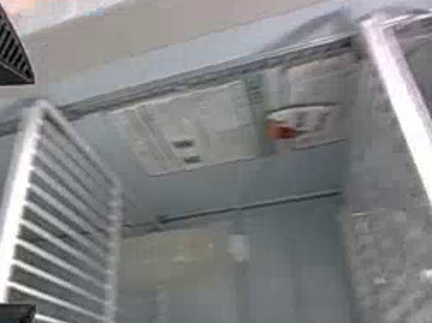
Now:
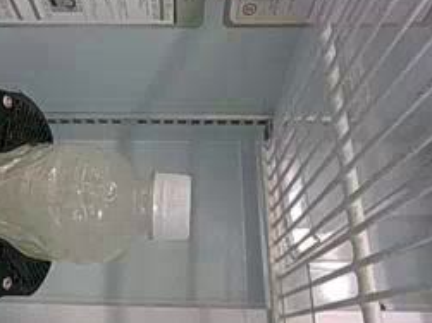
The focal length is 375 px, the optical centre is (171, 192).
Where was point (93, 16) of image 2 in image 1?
[209, 162]
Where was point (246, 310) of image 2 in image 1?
out of view
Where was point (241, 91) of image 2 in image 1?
[314, 179]
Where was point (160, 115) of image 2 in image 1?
[258, 202]
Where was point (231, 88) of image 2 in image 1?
[306, 178]
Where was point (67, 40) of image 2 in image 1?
[195, 175]
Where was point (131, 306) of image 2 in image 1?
out of view
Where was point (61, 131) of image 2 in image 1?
[191, 222]
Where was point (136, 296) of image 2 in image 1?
out of view
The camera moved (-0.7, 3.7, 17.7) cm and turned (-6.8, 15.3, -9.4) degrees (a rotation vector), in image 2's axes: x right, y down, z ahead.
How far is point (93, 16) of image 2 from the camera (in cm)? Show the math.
In image 1: (209, 162)
Lens distortion: small
Without the rotation = (209, 162) rotated by (6.8, -15.3, 9.4) degrees = (117, 115)
Parallax in y = 115 - 16 = 99 px
Pixels from centre = 115 - 192 = -77 px
Depth = (focal length * move down - pixels from centre * move ahead) / parallax = (375 * 3.7 - (-77) * 17.7) / 99 = (1387.5 - (-1362.9)) / 99 = 2750.4 / 99 = 27.8 cm
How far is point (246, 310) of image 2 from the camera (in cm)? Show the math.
In image 1: out of view, so can't triangulate
Depth: about 34.7 cm
